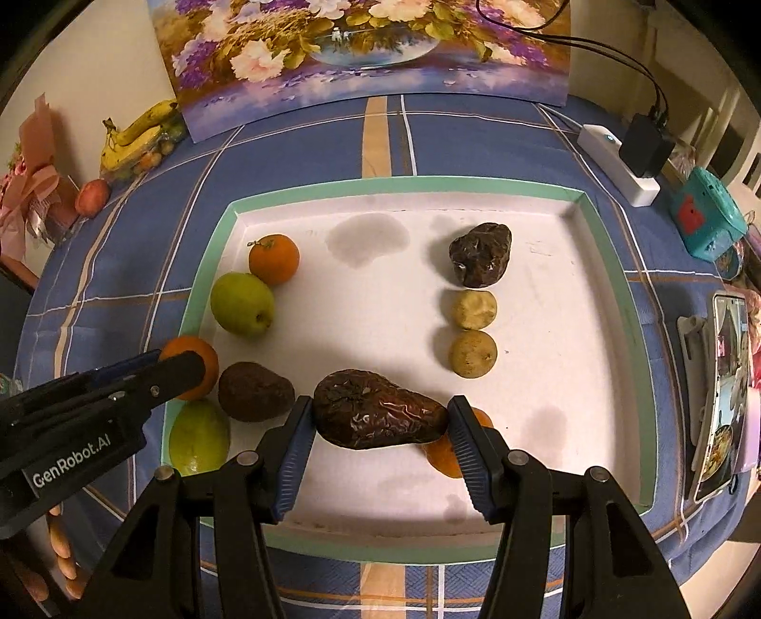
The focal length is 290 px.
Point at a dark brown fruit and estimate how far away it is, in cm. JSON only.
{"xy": [360, 409], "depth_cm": 10.5}
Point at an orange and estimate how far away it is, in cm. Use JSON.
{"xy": [273, 256], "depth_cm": 17.3}
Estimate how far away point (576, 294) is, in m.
0.17
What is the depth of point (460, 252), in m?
0.16
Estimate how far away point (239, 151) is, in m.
0.28
